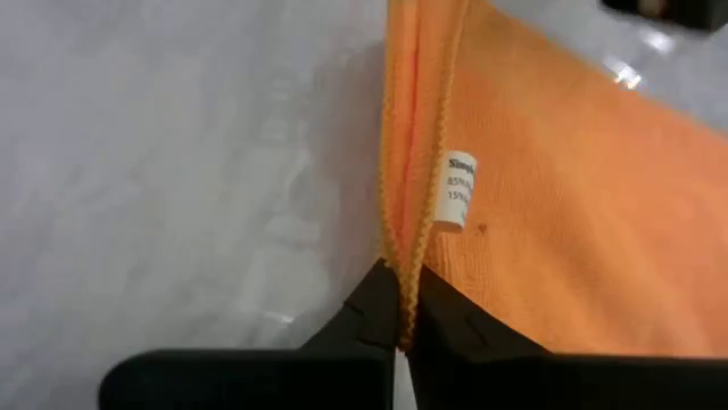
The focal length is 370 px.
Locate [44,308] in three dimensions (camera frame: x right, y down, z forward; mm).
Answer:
(-76, 24, 87)

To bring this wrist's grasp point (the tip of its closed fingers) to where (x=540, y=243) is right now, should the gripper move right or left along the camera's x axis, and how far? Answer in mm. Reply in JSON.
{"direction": "right", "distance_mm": 60}

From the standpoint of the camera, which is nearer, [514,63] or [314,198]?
[314,198]

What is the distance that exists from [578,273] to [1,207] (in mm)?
189

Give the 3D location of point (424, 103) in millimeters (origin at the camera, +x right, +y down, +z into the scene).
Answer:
(20, -34, 121)

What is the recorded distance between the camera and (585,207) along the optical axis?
16.3 cm

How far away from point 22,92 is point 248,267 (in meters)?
0.079

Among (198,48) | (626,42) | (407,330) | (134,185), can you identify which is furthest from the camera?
(626,42)

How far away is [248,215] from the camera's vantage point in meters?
0.114

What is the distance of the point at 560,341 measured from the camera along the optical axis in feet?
0.439

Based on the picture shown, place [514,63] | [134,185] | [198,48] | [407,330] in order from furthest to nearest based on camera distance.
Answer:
[514,63] → [198,48] → [134,185] → [407,330]

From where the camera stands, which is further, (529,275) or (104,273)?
(529,275)

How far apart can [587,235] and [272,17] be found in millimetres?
159

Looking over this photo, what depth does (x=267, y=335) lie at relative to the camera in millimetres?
103

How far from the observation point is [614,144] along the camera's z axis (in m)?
0.190

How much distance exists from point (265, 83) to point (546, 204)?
0.403 ft

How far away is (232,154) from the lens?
4.71 inches

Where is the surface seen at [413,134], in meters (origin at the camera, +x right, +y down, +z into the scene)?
(0.016, -0.023, 0.118)

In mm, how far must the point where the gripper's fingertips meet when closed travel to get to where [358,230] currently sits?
24

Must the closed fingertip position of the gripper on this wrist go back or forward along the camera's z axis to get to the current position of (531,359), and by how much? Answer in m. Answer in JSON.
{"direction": "back", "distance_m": 0.072}

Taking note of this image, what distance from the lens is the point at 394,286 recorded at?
0.278ft

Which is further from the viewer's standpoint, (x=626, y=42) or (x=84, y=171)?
(x=626, y=42)

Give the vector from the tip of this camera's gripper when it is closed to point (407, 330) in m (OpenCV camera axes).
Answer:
(-0.001, 0.010, -0.025)

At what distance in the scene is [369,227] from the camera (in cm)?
12.9

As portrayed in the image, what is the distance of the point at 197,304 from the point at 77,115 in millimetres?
65

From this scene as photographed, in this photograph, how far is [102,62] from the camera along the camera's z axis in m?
0.114
